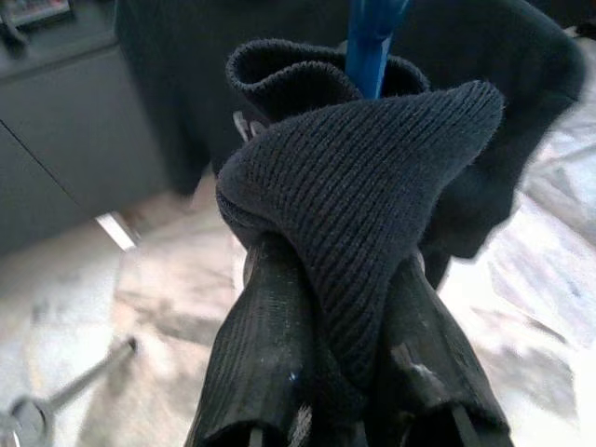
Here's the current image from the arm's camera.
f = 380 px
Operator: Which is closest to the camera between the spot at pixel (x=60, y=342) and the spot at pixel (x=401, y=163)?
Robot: the spot at pixel (x=401, y=163)
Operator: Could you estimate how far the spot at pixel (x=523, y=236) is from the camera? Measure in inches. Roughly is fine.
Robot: 35 inches
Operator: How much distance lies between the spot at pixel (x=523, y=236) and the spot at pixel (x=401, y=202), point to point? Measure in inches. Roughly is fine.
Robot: 39 inches
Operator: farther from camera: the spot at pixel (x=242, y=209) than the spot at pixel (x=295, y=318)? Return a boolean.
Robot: true
